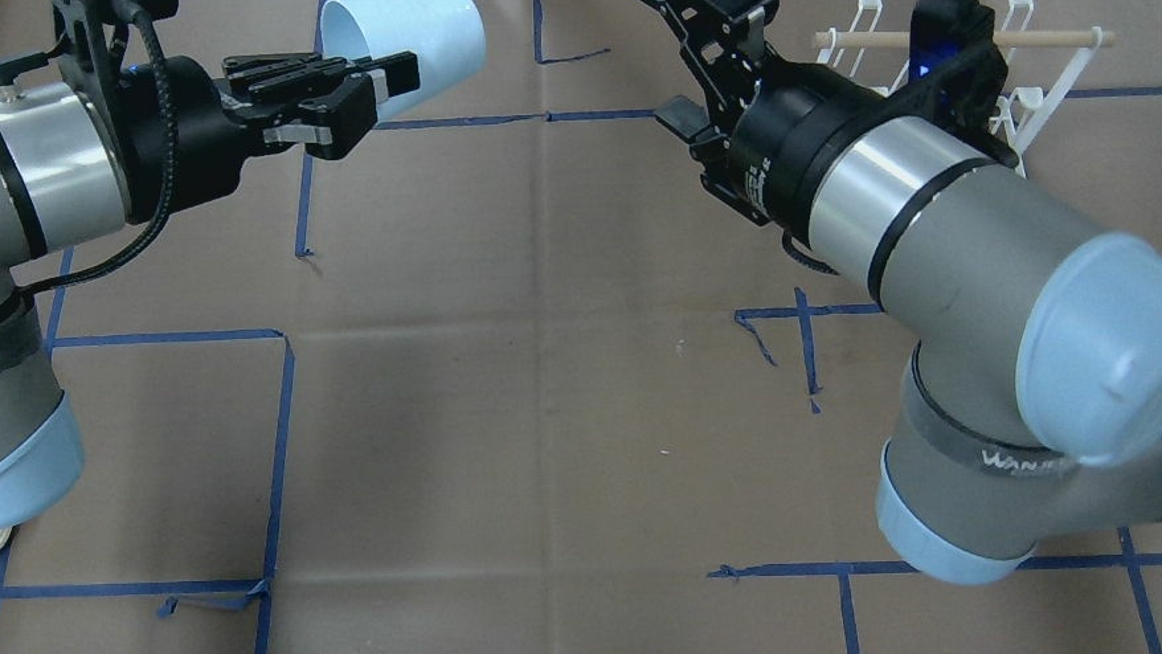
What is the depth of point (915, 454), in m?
0.414
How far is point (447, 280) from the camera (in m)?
0.907
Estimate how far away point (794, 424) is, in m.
0.831
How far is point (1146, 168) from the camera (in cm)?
91.3
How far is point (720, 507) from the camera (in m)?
0.800
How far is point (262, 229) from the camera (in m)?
0.948
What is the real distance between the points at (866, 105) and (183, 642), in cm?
67.5
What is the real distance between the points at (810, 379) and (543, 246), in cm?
28.4
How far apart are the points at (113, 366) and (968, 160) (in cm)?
78.2
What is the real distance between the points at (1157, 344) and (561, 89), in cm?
75.7
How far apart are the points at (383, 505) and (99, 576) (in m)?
0.252
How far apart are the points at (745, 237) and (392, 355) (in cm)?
36.3
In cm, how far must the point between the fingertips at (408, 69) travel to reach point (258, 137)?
12.1
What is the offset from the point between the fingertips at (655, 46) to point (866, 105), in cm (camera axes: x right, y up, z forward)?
7.6, -6.7, -12.9
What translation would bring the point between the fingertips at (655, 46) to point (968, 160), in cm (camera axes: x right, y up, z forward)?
10.3, -9.9, -16.8
